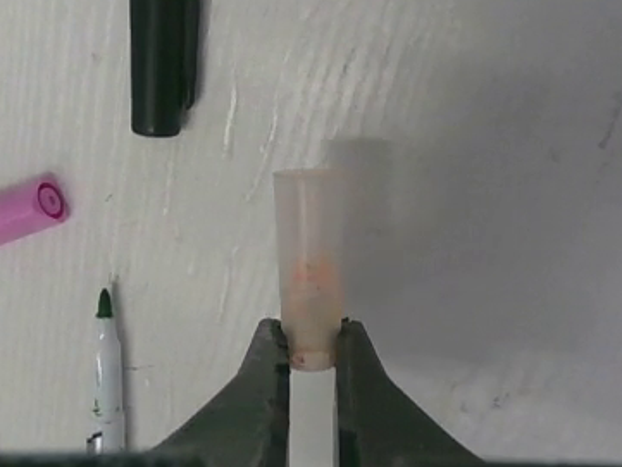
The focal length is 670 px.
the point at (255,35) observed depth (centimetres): 14.5
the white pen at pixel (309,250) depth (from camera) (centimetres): 13.8
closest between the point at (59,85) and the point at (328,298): point at (328,298)
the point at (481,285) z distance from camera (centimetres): 14.8
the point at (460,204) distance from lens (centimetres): 14.4
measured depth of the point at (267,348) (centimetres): 12.1
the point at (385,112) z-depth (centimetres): 14.3
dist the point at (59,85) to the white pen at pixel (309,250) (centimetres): 7.4
